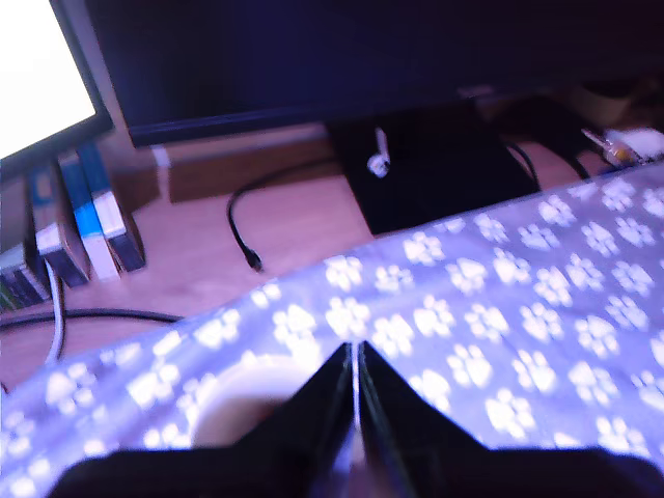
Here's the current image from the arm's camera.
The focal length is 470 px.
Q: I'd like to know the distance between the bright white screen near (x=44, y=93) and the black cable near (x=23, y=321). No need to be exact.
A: 7 inches
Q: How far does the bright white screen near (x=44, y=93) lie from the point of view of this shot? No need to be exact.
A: 11 inches
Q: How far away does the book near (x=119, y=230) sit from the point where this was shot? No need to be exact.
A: 14 inches
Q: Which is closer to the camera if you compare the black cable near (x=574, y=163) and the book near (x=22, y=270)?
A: the book
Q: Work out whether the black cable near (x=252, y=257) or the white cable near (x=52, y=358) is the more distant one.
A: the black cable
